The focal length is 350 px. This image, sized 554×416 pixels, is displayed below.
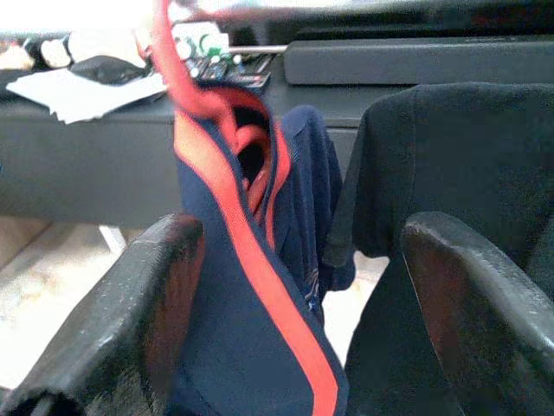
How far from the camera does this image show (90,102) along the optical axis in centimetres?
70.3

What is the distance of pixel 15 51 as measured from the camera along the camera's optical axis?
98.1 centimetres

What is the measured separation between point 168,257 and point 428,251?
0.060m

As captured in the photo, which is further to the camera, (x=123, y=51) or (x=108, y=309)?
(x=123, y=51)

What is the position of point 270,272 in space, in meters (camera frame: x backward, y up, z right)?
(-0.115, -0.021, -0.003)

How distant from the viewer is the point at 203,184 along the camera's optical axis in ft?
0.348

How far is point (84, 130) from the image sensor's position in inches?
30.60

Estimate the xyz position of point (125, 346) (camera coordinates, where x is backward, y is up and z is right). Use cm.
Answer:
(-5.4, -2.2, -2.4)

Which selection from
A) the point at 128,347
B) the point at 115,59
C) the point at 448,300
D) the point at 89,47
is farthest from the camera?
the point at 89,47

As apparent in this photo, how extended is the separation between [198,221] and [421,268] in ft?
0.198

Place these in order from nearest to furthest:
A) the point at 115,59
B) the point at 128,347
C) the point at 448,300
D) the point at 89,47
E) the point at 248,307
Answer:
the point at 128,347
the point at 448,300
the point at 248,307
the point at 115,59
the point at 89,47

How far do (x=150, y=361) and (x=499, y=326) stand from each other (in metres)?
0.061

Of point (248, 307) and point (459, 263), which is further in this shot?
point (248, 307)

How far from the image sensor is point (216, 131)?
10.6 centimetres

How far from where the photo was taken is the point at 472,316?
0.067m

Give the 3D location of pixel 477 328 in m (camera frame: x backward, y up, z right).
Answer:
(-0.065, -0.023, 0.037)

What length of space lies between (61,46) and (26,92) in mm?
255

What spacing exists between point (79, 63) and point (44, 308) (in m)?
0.709

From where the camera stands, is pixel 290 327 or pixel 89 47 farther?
pixel 89 47

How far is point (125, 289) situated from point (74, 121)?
85.2 cm

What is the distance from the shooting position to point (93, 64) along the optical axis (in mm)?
816

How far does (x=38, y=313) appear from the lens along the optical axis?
1.019 m

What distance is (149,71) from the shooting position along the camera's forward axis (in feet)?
2.591
